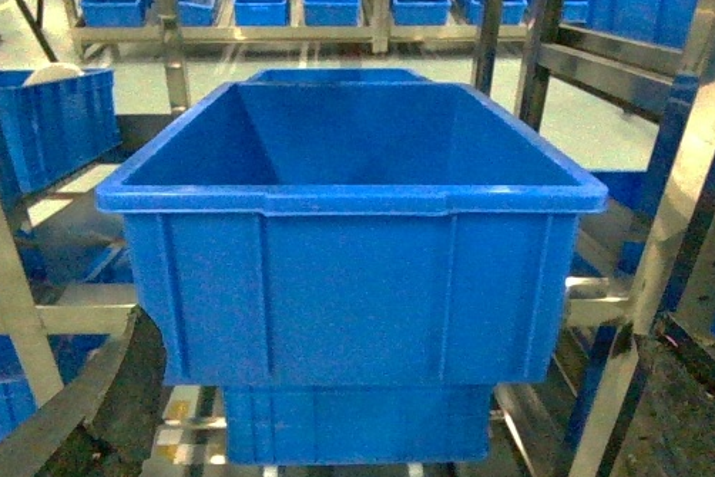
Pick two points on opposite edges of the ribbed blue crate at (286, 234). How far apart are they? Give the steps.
Actual span ≈ 31.2 cm
Edges: (127, 234), (574, 234)
Span in pixels = 574 - 127 = 447 px
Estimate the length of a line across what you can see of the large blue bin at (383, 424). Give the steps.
Actual span ≈ 39.6 cm
Edges: (228, 426), (488, 424)
Span in pixels = √((488 - 228)² + (426 - 424)²) = 260 px
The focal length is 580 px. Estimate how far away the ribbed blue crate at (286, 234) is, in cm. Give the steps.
Distance = focal length × actual span / span in pixels = 580 × 31.2 / 447 = 40.5 cm
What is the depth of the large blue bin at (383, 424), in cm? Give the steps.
Distance = focal length × actual span / span in pixels = 580 × 39.6 / 260 = 88.3 cm
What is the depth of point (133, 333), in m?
0.090
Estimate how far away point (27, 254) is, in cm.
56.9
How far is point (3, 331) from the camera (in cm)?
59.8
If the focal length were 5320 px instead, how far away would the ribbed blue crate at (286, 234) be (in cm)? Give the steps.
Distance = focal length × actual span / span in pixels = 5320 × 31.2 / 447 = 371.3 cm
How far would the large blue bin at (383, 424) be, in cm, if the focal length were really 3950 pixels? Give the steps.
Distance = focal length × actual span / span in pixels = 3950 × 39.6 / 260 = 601.6 cm
